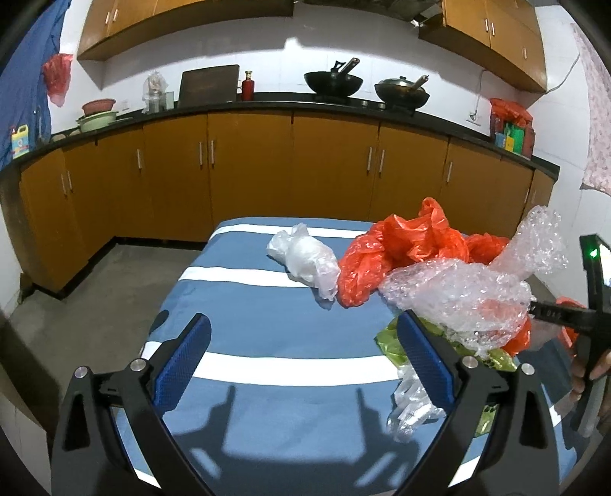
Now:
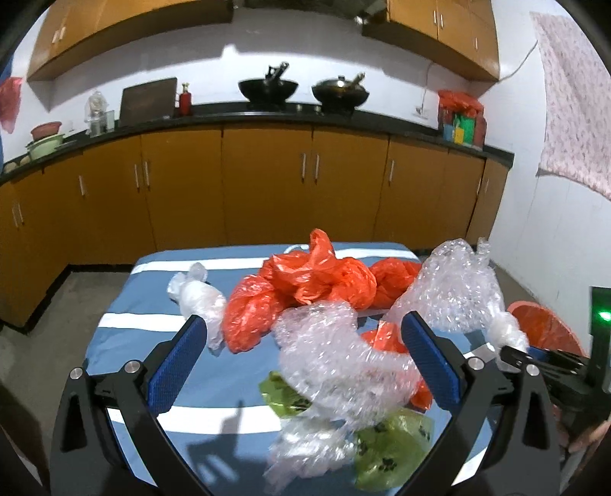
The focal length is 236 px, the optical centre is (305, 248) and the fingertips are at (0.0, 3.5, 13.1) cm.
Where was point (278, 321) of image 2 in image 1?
[386, 280]
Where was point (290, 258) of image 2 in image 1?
[407, 220]
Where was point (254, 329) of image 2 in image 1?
[368, 284]
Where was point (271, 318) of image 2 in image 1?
[381, 276]
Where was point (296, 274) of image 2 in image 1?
[414, 233]
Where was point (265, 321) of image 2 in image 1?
[376, 277]
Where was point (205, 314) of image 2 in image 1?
[326, 264]
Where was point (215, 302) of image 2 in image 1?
[332, 256]
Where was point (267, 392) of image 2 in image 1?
[383, 342]
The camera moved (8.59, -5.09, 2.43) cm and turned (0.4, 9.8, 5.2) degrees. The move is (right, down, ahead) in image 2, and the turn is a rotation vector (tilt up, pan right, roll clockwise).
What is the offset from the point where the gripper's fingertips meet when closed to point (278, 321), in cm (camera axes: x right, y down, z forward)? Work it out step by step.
Match in image 1: (386, 280)
Lens distortion: too large to triangulate
Depth ≈ 25.6 cm
Right of the camera ≈ -3.1 cm
Down from the camera ≈ 8.3 cm
From the fingertips = (right, down, depth) − fingertips = (-3.1, 8.3, 25.6) − (0.0, 3.5, 13.1) = (-3.1, 4.8, 12.5) cm
Between the fingers? no
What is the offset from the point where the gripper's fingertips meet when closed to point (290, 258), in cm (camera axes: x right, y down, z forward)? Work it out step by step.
Match in image 1: (407, 220)
Lens distortion: too large to triangulate
Depth ≈ 24.9 cm
Right of the camera = (x − centre x) × depth / focal length = (290 − 305) × 24.9 / 236 = -1.6 cm
Down from the camera = (y − centre y) × depth / focal length = (258 − 248) × 24.9 / 236 = 1.1 cm
From the fingertips = (right, down, depth) − fingertips = (-1.6, 1.1, 24.9) − (0.0, 3.5, 13.1) = (-1.6, -2.4, 11.8) cm
Between the fingers? no
